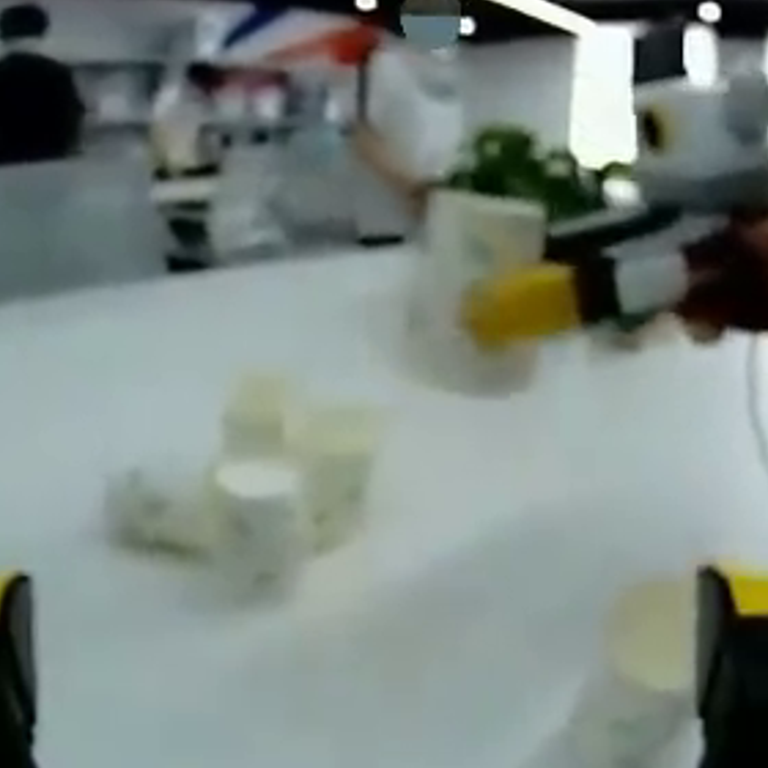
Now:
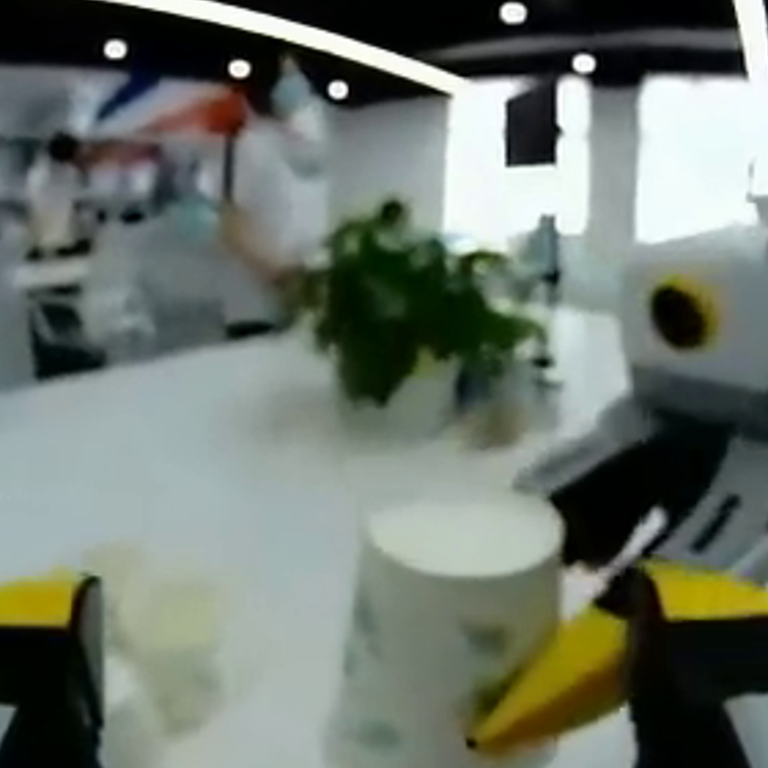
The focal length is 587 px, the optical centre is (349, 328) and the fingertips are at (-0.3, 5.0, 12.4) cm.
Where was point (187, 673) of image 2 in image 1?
[345, 488]
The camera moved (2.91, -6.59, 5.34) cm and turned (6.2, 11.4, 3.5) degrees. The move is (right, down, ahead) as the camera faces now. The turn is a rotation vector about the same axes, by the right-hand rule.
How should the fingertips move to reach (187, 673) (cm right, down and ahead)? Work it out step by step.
Match in image 1: (345, 488)
Lens distortion: too large to triangulate
Depth by eye ≈ 30.7 cm
Right of the camera ≈ -10.0 cm
Down from the camera ≈ 21.3 cm
Offset = (right, down, depth) - fingertips = (-10.0, 21.3, 30.7) - (-0.3, 5.0, 12.4) = (-9.7, 16.3, 18.3) cm
If I closed now, would that point be between the fingertips? no
